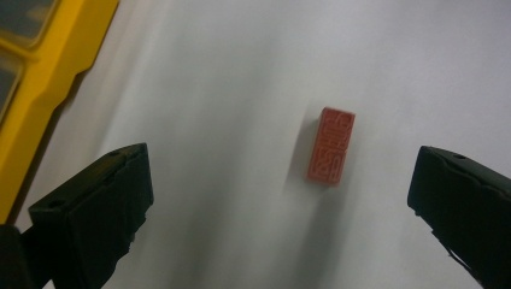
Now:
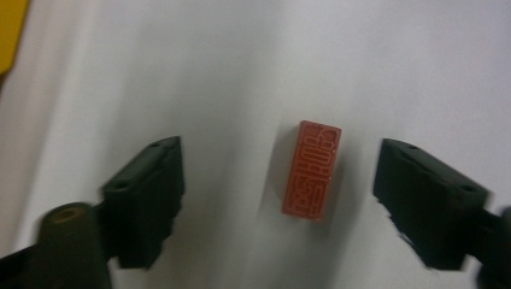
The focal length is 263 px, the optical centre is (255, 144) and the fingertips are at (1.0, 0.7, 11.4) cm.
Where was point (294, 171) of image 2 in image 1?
[317, 145]
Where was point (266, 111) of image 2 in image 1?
[295, 101]
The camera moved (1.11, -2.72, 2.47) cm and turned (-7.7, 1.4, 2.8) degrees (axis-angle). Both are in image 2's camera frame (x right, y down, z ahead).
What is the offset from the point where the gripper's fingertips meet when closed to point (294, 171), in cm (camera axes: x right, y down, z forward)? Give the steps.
Same point in image 1: (317, 145)
Lens distortion: small
Without the rotation = (317, 145) rotated by (7.7, -1.4, -2.8) degrees = (310, 107)
Disparity in y = 107 − 171 = -64 px
Pixels from centre = 107 − 144 = -37 px
Depth = (focal length × move down − pixels from centre × move ahead) ÷ disparity = (263 × (-2.72) − (-37) × 2.47) ÷ (-64) = (-715.36 − (-91.39)) ÷ (-64) = -623.97 ÷ (-64) = 9.7 cm
Right of the camera = (x − centre x) × depth ÷ focal length = (294 − 255) × 9.7 ÷ 263 = 1.4 cm
Down from the camera = (y − centre y) × depth ÷ focal length = (171 − 144) × 9.7 ÷ 263 = 1.0 cm
Offset = (right, down, depth) − fingertips = (1.4, 1.0, 9.7) − (1.0, 0.7, 11.4) = (0.4, 0.3, -1.7) cm
Between the fingers? yes
